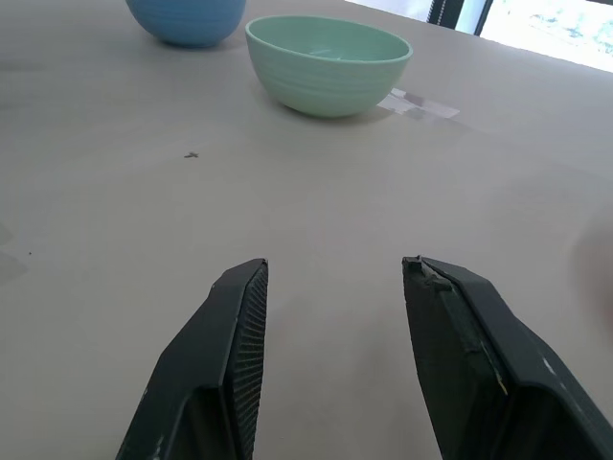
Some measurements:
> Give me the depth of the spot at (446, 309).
Roughly 2.8 in.
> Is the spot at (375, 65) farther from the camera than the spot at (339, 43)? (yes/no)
No.
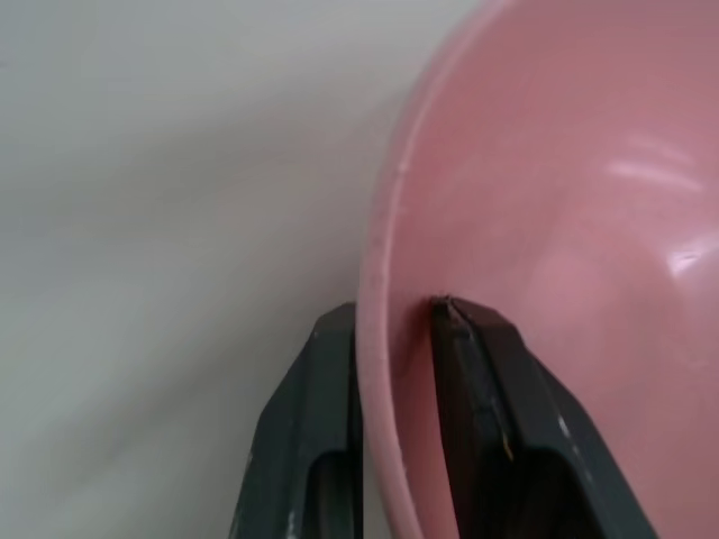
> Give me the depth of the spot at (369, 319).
Roughly 2.5 in.
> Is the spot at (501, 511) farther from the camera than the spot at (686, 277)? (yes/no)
No.
